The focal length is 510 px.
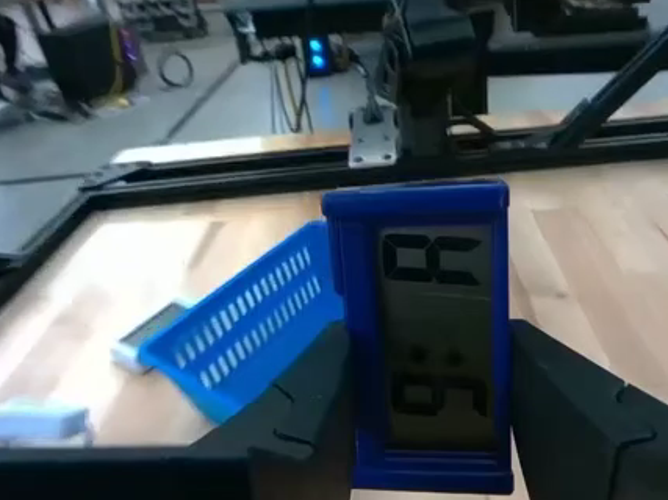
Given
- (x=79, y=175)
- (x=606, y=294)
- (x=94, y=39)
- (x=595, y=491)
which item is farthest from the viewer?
(x=94, y=39)

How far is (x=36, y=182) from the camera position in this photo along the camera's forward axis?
10.340 ft

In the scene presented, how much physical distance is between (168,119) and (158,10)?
6.368 ft

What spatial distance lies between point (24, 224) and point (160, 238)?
2.612m

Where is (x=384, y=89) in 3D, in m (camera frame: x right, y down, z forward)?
(0.050, -0.157, 0.495)

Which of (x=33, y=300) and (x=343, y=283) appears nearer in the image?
(x=343, y=283)

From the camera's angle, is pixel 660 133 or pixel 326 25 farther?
pixel 326 25

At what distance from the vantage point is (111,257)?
1.591 ft

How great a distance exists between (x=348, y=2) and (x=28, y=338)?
655mm

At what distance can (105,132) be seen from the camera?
373.8cm

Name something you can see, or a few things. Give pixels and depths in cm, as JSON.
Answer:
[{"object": "small blue clock", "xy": [418, 352], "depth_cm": 9.3}]

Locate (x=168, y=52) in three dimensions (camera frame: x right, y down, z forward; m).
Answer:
(-1.663, -2.009, 5.341)

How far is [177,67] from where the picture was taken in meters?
5.009

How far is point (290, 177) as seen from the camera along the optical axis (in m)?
0.543

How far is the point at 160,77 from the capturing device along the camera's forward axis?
4813 millimetres

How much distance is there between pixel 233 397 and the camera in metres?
0.319

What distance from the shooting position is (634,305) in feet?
1.063

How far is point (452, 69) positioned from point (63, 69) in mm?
4325
